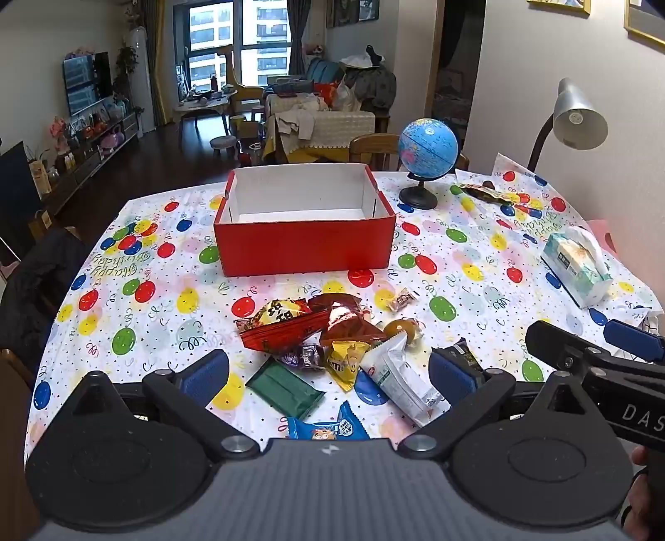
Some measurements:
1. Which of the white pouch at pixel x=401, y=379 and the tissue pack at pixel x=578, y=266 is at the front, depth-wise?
Pretty sure it's the white pouch.
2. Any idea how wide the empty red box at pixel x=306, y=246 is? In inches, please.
Around 10.9 in across.
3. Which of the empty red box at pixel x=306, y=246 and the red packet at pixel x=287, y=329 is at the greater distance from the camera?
I'd go with the empty red box.
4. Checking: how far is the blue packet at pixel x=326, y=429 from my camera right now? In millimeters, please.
287 mm.
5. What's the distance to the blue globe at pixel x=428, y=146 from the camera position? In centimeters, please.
It's 57.9 cm away.
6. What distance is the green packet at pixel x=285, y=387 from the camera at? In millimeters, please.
351 mm or so.
